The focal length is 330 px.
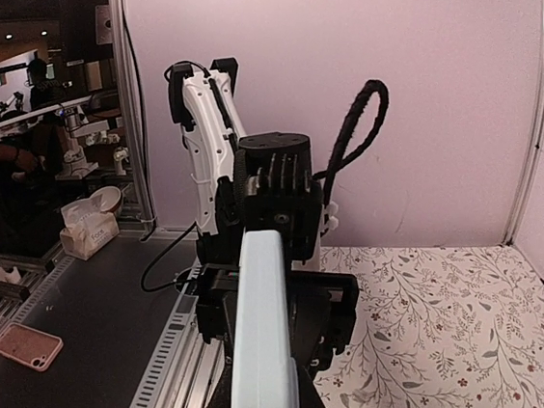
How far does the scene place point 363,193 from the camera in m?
0.787

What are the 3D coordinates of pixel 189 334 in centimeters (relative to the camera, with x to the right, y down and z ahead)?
(-14.6, 23.2, 54.1)

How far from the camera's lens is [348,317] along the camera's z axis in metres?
0.203

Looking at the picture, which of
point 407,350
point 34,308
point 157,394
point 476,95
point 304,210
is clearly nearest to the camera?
point 304,210

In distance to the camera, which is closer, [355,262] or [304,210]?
[304,210]

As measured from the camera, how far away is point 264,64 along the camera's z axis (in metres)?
0.667

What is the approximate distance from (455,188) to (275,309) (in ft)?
2.722

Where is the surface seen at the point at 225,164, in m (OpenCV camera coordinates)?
(-0.050, -0.042, 0.349)

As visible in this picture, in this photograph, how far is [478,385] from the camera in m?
0.402

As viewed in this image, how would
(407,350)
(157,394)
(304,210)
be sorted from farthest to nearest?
(407,350), (157,394), (304,210)

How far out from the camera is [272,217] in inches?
5.87

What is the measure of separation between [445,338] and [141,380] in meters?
0.527

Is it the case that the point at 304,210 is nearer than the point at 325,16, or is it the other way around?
the point at 304,210

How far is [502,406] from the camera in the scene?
0.357 meters

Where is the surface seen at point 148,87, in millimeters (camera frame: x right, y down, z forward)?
(-290, -277, 705)

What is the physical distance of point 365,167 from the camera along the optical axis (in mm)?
756

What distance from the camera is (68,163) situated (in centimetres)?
118.0

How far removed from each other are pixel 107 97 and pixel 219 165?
23.74 inches

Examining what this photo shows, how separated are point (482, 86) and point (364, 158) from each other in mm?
348

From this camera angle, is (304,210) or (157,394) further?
(157,394)

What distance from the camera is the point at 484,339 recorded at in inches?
19.05

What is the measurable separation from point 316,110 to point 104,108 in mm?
551

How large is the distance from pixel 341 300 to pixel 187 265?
1.915 feet
